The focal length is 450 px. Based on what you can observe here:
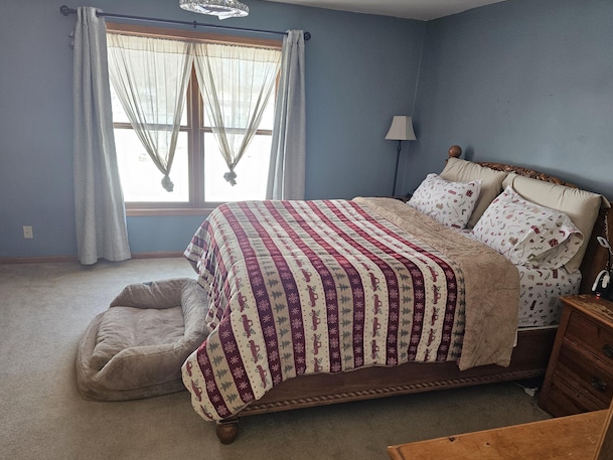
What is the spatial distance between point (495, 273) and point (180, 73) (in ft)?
9.87

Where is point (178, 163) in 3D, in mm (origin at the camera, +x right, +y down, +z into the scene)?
(-1190, -618, 4161)

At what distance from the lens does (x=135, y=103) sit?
3.79 meters

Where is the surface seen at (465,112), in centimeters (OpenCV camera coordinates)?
(136, -101, 386)

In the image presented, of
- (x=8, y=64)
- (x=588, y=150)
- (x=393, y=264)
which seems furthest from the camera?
(x=8, y=64)

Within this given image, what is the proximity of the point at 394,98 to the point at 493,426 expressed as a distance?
3231mm

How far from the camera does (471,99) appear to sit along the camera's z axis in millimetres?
3780

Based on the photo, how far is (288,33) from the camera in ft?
13.0

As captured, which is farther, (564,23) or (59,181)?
(59,181)

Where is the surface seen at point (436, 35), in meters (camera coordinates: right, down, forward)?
(1.23, -1.84, 4.26)

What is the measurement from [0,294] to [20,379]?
4.03ft

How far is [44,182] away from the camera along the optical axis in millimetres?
3776

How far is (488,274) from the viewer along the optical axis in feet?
7.46

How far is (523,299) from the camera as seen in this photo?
2.39m

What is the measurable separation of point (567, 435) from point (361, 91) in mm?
3829

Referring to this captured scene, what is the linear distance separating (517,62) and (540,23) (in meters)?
0.28

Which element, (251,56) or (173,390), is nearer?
(173,390)

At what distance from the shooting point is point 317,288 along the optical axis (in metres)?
2.06

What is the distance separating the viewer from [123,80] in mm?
3731

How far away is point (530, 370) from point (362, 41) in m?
3.22

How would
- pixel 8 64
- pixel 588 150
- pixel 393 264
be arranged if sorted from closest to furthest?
pixel 393 264 → pixel 588 150 → pixel 8 64

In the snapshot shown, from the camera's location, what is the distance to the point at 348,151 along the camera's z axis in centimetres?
455

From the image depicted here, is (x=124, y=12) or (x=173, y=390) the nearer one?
(x=173, y=390)
